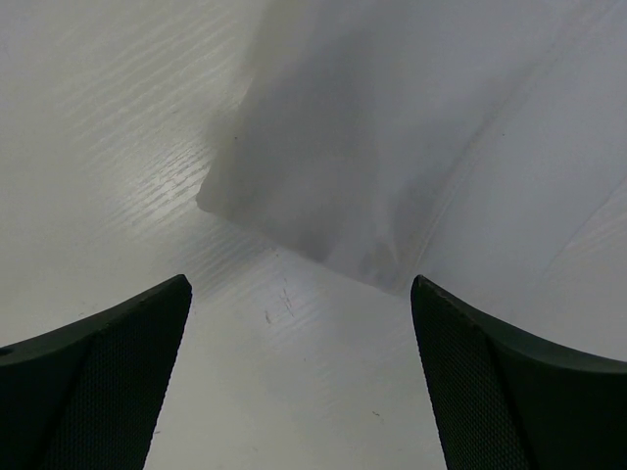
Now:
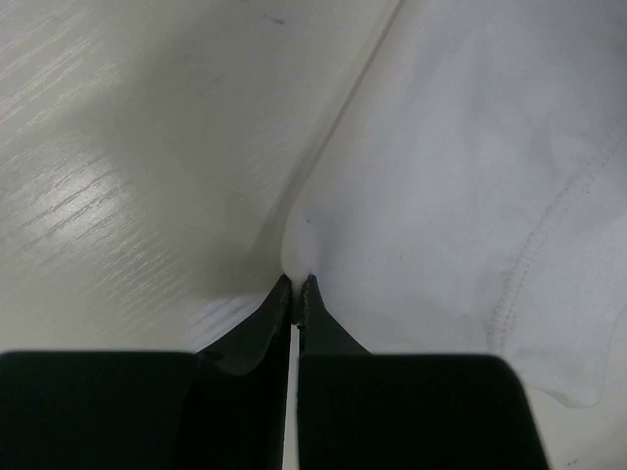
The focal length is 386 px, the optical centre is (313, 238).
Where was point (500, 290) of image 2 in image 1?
[433, 227]
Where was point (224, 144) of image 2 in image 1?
[186, 84]
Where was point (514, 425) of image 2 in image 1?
on the gripper
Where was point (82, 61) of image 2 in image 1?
[90, 24]
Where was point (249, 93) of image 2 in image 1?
[202, 46]
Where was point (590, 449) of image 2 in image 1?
hidden
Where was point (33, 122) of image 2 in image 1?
[61, 66]
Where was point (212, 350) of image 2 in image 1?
on the gripper
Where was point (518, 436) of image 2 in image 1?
on the gripper
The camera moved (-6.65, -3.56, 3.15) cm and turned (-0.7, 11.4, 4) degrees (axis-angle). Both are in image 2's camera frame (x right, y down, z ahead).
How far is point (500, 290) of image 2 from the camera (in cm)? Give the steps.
Match in image 1: (433, 227)
Lens distortion: small
Corrected for the turn = (433, 227) rotated by (0.7, -11.4, -4) degrees = (352, 217)
Parallax in x = 352 - 500 = -148 px
Pixels from centre = 352 - 313 = 39 px
Depth = (focal length × move right - pixels from centre × move ahead) / parallax = (386 × (-6.65) - 39 × 3.15) / (-148) = (-2566.9 - 122.85) / (-148) = -2689.75 / (-148) = 18.2 cm
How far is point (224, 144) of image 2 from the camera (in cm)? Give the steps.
Match in image 1: (186, 84)
Lens distortion: small
Corrected for the turn = (186, 84) rotated by (0.7, -11.4, -4) degrees = (80, 76)
Parallax in x = 80 - 224 = -144 px
Pixels from centre = 80 - 313 = -233 px
Depth = (focal length × move right - pixels from centre × move ahead) / parallax = (386 × (-6.65) - (-233) × 3.15) / (-144) = (-2566.9 - (-733.95)) / (-144) = -1832.95 / (-144) = 12.7 cm
